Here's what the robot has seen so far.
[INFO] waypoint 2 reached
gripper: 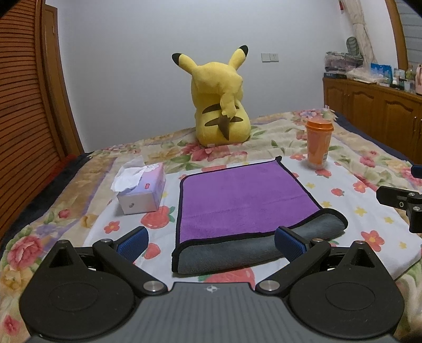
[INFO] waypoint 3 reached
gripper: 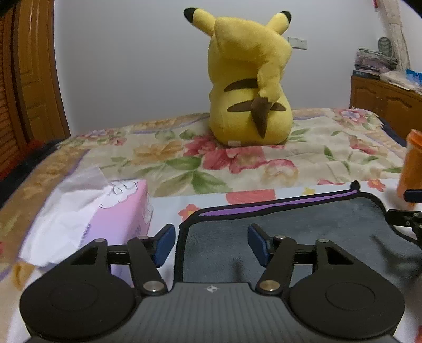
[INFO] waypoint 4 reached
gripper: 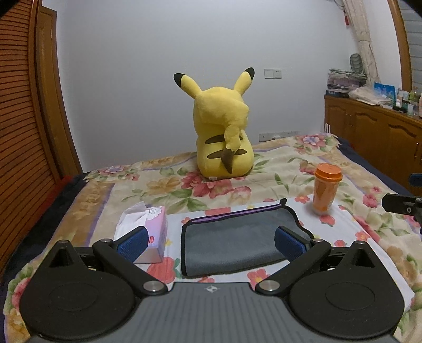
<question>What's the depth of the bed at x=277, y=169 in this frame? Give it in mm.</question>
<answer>799 millimeters.</answer>
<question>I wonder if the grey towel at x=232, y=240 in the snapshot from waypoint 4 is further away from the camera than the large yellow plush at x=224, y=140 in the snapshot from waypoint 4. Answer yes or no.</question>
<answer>No.</answer>
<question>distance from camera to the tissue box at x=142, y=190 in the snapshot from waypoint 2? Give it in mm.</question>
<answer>412 millimeters.</answer>
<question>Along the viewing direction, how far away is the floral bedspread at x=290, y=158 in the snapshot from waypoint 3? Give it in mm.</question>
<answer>431 millimeters.</answer>
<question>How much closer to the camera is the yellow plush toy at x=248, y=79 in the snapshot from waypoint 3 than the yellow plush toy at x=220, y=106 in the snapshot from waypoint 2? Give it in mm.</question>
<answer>273 millimeters.</answer>
